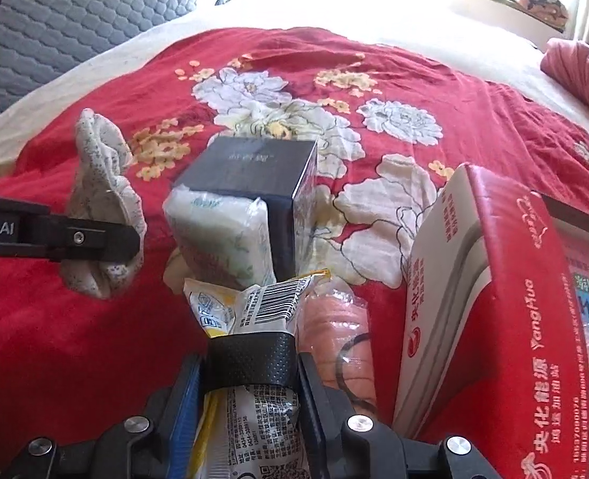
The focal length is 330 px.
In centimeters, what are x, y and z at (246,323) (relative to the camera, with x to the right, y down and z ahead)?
(-1.7, 2.9, 11.1)

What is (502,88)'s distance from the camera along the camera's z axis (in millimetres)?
470

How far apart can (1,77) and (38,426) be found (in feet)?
2.163

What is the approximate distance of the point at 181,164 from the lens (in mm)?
286

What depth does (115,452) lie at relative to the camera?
2.17 inches

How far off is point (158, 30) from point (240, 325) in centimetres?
88.1

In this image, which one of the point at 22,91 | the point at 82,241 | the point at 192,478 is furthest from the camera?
the point at 22,91

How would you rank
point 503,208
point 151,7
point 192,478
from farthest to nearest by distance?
1. point 151,7
2. point 503,208
3. point 192,478

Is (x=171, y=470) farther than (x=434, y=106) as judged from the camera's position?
No

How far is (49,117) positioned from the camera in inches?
14.72

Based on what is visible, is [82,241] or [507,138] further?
[507,138]

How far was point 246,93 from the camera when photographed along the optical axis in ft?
1.317

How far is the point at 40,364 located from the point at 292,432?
0.577ft

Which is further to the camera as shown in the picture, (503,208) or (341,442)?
(503,208)

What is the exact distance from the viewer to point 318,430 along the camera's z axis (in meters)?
0.074

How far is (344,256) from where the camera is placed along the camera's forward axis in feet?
0.720

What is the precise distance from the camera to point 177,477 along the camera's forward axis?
2.34 inches

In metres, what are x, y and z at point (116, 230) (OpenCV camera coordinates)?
(-0.081, -0.006, 0.136)

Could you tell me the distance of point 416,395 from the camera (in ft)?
0.421

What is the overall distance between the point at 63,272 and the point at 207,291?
0.239 feet

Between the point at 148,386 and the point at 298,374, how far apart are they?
0.343ft

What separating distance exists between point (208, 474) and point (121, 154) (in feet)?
0.486

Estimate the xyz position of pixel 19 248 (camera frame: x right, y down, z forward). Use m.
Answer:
(-0.092, 0.000, 0.083)
